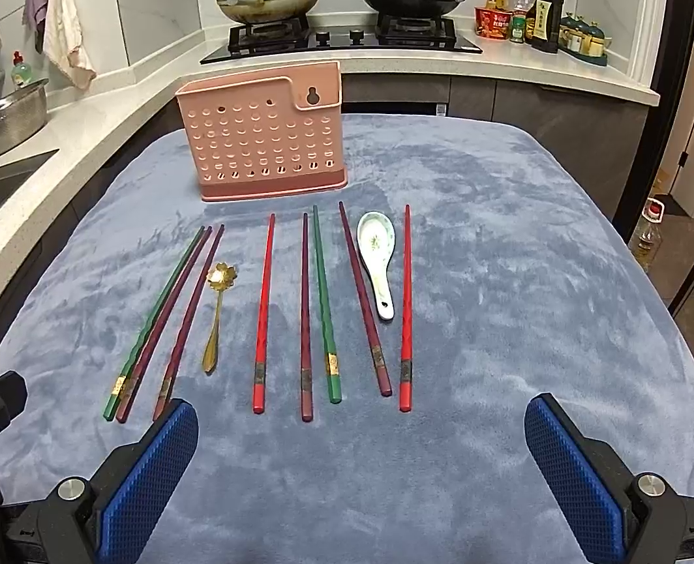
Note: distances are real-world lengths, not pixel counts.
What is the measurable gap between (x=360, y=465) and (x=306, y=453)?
0.036m

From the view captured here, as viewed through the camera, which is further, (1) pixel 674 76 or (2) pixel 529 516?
(1) pixel 674 76

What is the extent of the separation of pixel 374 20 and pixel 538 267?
50.30 inches

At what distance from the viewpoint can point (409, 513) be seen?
208 millimetres

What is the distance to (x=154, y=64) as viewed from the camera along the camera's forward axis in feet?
3.068

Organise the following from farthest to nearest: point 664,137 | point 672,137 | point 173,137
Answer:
point 672,137 > point 664,137 > point 173,137

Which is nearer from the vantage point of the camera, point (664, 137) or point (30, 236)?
point (30, 236)

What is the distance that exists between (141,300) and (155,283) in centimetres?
2.4

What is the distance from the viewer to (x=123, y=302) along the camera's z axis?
354mm

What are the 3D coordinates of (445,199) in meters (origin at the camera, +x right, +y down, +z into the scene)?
(0.110, -0.093, 0.439)

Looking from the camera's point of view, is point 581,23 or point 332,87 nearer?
point 332,87

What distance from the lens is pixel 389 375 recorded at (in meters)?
0.285

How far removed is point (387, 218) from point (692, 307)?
1644 mm

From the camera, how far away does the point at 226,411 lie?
0.883 ft

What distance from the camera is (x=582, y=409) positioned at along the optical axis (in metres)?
0.244

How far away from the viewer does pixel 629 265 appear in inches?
13.71

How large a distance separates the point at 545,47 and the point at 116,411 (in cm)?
140.1

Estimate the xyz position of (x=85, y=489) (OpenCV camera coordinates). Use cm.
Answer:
(-5.7, 4.4, 6.5)

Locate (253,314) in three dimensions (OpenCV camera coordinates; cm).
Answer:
(-7.9, 2.7, 33.6)

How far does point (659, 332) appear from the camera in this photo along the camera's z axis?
0.929 ft

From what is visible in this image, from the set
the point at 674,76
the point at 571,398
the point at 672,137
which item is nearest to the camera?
the point at 571,398

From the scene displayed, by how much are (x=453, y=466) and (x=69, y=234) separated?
0.604 meters

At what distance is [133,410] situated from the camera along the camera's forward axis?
26.9cm
